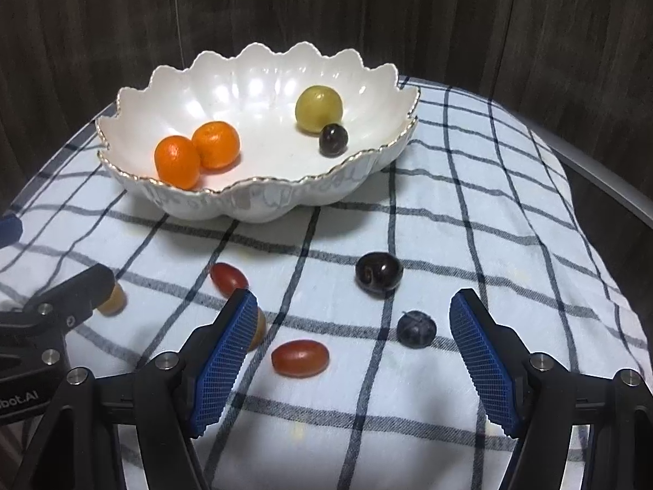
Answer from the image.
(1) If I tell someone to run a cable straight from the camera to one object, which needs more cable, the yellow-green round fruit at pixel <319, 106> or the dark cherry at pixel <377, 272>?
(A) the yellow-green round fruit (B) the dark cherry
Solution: A
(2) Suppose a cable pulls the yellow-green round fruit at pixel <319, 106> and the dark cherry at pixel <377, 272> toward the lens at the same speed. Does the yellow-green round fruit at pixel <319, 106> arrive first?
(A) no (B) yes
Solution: A
